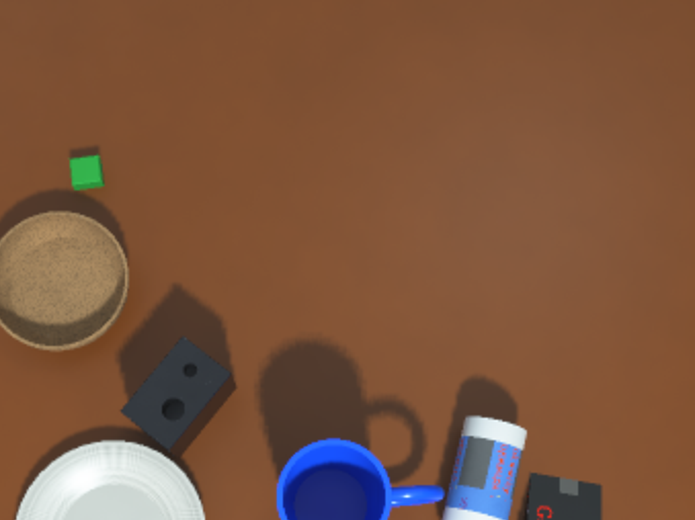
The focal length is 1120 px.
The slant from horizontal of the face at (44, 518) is 22°.
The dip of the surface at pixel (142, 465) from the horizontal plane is 19°.
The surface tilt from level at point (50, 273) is 0°.
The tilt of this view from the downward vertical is 16°.
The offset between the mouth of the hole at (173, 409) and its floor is 2 centimetres.
